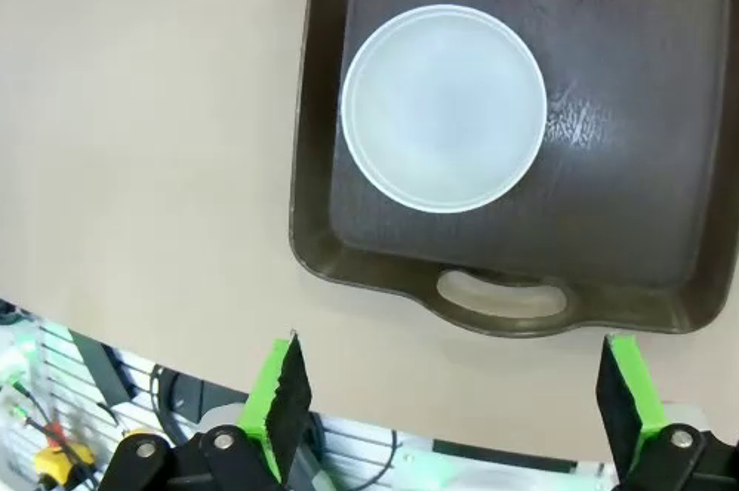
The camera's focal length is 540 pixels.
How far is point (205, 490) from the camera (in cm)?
9.6
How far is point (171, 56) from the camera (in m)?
0.369
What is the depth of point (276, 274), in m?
0.382
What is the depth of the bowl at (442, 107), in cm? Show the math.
True span ≈ 12.4 cm
Opposite edges: (370, 182), (517, 35)
Apparent span = √((517 - 370)² + (182 - 35)²) = 208 px
Distance = focal length × true span / apparent span = 540 × 12.4 / 208 = 32.2 cm
